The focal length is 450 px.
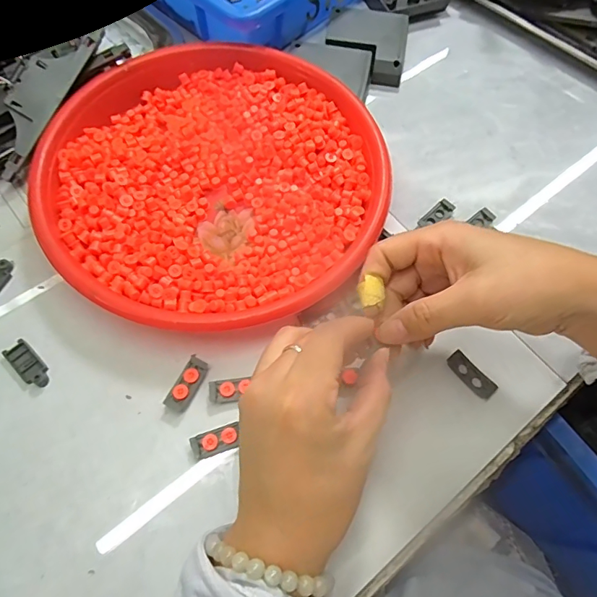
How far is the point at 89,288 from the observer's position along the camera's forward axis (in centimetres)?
28.3

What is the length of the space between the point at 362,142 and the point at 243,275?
0.145 metres

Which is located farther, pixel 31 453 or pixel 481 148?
pixel 481 148

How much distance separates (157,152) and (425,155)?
22.2 cm

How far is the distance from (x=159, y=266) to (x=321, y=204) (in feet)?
0.421

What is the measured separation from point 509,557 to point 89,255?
1.431 ft

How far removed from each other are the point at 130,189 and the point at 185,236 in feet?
0.189

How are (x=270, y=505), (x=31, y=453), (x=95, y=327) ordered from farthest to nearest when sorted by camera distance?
(x=95, y=327) > (x=31, y=453) > (x=270, y=505)

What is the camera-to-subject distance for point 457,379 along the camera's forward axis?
29.7cm

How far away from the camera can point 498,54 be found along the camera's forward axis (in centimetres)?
44.4

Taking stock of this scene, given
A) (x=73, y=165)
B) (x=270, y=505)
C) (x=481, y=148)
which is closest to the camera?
(x=270, y=505)

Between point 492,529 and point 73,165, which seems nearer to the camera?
point 73,165

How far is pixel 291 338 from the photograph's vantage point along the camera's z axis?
22.9 centimetres

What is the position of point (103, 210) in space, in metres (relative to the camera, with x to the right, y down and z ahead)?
(-0.138, -0.062, 0.317)

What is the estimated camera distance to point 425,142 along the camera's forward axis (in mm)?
388

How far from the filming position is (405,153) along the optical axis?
382mm

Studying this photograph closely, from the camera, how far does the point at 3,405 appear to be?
28.2 cm

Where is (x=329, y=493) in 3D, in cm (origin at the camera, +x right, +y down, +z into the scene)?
(1.3, 8.2, 18.7)

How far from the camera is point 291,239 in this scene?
0.327 meters

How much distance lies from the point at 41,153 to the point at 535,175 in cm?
38.8

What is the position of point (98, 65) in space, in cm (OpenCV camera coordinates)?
(-16.0, -18.6, 35.8)

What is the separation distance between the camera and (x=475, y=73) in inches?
16.94

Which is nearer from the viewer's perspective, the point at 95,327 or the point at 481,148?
the point at 95,327
